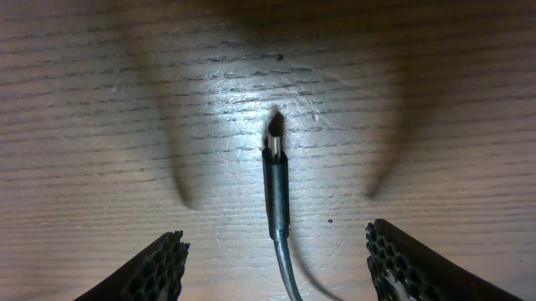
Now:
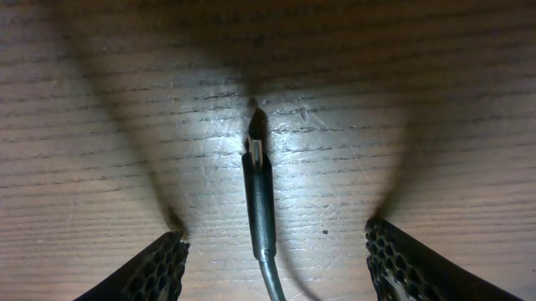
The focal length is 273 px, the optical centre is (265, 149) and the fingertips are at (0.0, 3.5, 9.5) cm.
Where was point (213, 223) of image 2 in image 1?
[232, 212]
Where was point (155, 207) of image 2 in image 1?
[182, 196]
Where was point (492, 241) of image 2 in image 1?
[479, 231]
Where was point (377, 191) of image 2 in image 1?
[375, 183]
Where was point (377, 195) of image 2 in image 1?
[375, 187]
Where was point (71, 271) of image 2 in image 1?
[101, 256]
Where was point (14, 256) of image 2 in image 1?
[54, 241]
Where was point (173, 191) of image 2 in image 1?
[200, 182]
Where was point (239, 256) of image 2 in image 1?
[253, 243]
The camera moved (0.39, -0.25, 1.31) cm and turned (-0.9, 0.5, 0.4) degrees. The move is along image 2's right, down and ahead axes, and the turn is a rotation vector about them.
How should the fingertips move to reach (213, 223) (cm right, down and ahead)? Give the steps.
Same point in image 1: (232, 212)
Lens distortion: small
Corrected for the turn = (232, 212) rotated by (0.9, -0.5, -0.4) degrees = (230, 208)
Parallax in x = 230 - 213 = 17 px
Pixels from centre = 230 - 265 = -35 px
Depth = (focal length * move right - pixels from centre * move ahead) / parallax = (273 * 0.39 - (-35) * 1.31) / 17 = (106.47 - (-45.85)) / 17 = 152.32 / 17 = 9.0 cm
Right of the camera = (x - centre x) * depth / focal length = (213 - 265) * 9.0 / 273 = -1.7 cm
Down from the camera = (y - centre y) * depth / focal length = (223 - 149) * 9.0 / 273 = 2.4 cm
Offset = (right, down, depth) - fingertips = (-1.7, 2.4, 9.0) - (0.0, 3.5, 9.5) = (-1.7, -1.1, -0.5) cm
Would closing now pinch that exact spot? maybe
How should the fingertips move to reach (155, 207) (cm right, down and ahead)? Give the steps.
Same point in image 1: (182, 196)
Lens distortion: small
Corrected for the turn = (182, 196) rotated by (0.9, -0.5, -0.4) degrees = (180, 192)
Parallax in x = 180 - 155 = 25 px
Pixels from centre = 180 - 265 = -85 px
Depth = (focal length * move right - pixels from centre * move ahead) / parallax = (273 * 0.39 - (-85) * 1.31) / 25 = (106.47 - (-111.35)) / 25 = 217.82 / 25 = 8.7 cm
Right of the camera = (x - centre x) * depth / focal length = (155 - 265) * 8.7 / 273 = -3.5 cm
Down from the camera = (y - centre y) * depth / focal length = (207 - 149) * 8.7 / 273 = 1.8 cm
Offset = (right, down, depth) - fingertips = (-3.5, 1.8, 8.7) - (0.0, 3.5, 9.5) = (-3.5, -1.7, -0.8) cm
Would closing now pinch that exact spot? maybe
